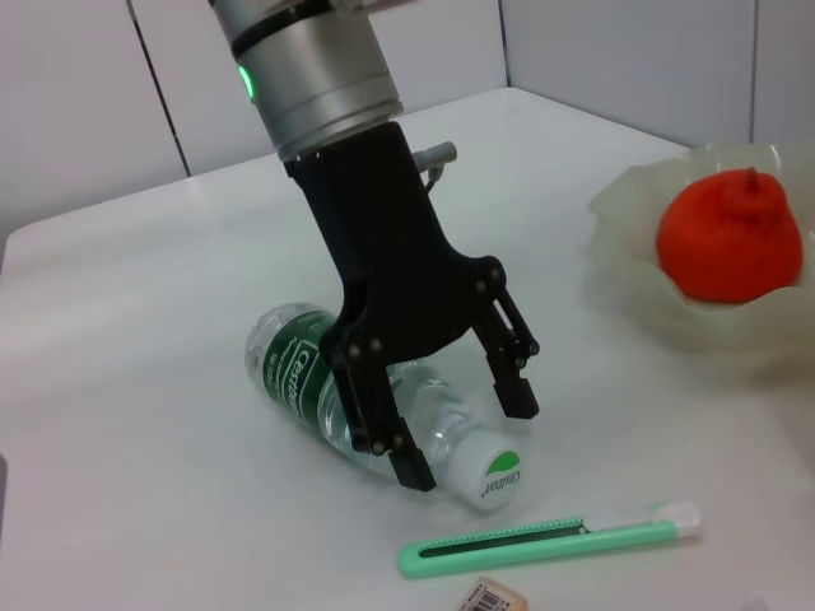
[request] gripper aperture needed for the knife?
[reply] About 1.6 centimetres
[request] Need depth of the knife from the camera.
[reply] About 32.6 centimetres
[request] length the knife please
[reply] About 12.8 centimetres
